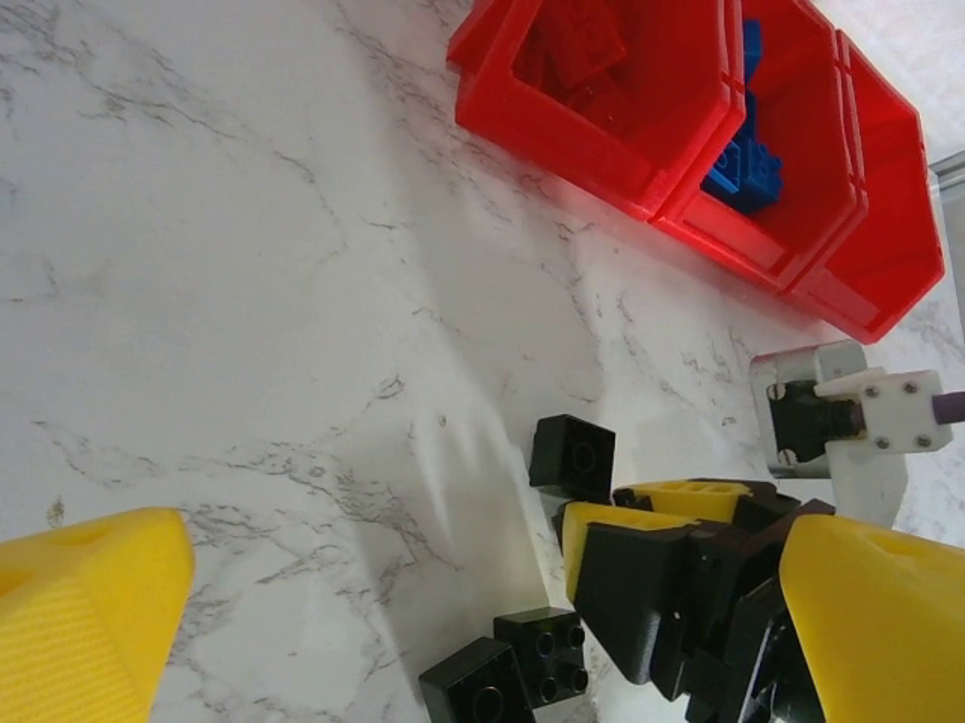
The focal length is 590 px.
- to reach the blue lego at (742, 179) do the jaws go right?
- Yes
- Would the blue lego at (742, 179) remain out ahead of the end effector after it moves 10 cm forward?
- Yes
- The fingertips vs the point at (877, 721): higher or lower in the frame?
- Higher
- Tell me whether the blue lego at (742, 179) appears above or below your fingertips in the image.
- Above
